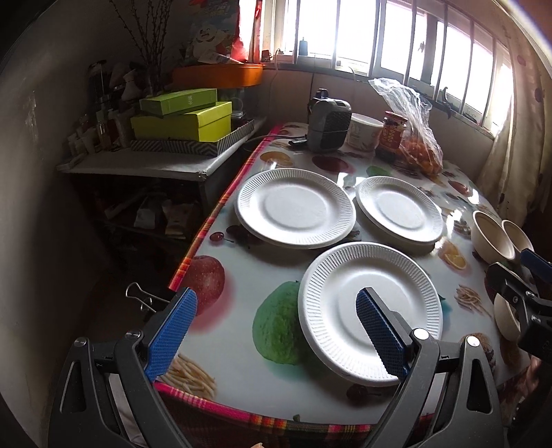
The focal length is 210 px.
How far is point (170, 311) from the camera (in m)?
0.084
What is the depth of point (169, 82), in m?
0.561
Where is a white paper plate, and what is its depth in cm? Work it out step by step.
Location: (296, 209)
Edges: (236, 200), (355, 217)
Size in pixels = sqrt((355 - 236)**2 + (217 - 200)**2) = 120 px
Actual size ~ 17.0 cm
Depth = focal length * actual size / size in pixels = 210 * 17.0 / 120 = 29.8 cm
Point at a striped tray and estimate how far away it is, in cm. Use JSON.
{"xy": [181, 146], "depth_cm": 45.2}
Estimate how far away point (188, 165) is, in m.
0.417
